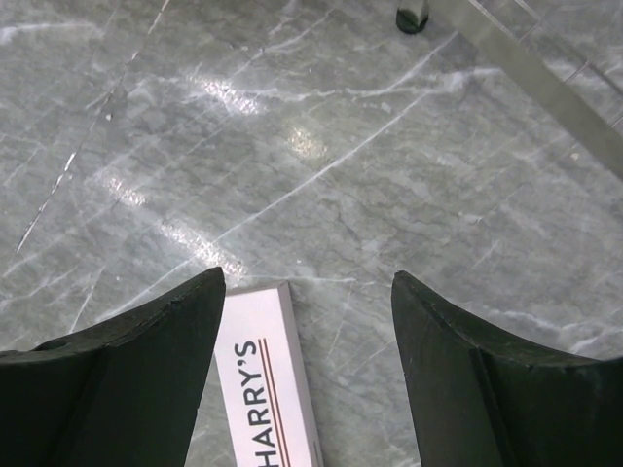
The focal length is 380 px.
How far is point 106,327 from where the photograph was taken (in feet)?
0.291

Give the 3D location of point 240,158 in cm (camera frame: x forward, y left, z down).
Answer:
(30.7, 6.2, -5.9)

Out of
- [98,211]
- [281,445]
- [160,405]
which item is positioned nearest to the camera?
[160,405]

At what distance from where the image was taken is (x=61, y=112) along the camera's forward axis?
12.85 inches

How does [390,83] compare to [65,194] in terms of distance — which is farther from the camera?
[65,194]

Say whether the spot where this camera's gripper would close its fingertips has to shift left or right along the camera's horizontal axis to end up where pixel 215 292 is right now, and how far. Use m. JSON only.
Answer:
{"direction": "left", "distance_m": 0.032}

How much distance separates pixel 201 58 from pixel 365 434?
0.329 metres

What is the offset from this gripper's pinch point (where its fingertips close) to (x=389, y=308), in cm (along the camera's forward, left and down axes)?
(14.7, -6.0, 4.2)

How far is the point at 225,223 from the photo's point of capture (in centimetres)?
31.0

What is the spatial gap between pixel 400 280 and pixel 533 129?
0.213 meters

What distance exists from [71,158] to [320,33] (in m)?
0.235

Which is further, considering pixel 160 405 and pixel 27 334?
pixel 27 334

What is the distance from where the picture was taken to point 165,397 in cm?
9.6

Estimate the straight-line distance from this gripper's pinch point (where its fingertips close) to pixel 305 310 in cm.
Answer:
16.2

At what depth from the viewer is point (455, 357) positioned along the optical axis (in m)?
0.078

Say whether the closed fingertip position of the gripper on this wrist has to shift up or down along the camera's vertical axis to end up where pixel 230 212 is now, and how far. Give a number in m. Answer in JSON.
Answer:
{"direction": "up", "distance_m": 0.034}

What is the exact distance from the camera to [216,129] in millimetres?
309

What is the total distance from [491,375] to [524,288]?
25.3 centimetres

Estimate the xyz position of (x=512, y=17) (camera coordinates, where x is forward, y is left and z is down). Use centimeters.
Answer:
(27.8, -14.2, -15.7)

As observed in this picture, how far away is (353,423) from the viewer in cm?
30.2

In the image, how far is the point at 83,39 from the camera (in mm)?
322

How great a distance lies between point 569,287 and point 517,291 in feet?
0.122

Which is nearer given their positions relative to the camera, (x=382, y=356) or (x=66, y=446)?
(x=66, y=446)

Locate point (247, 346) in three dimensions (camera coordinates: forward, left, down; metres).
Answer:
(0.276, 0.051, 0.083)

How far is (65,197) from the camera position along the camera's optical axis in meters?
0.328

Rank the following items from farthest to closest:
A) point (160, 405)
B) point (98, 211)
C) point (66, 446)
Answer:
point (98, 211)
point (160, 405)
point (66, 446)

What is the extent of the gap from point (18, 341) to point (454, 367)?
402 mm
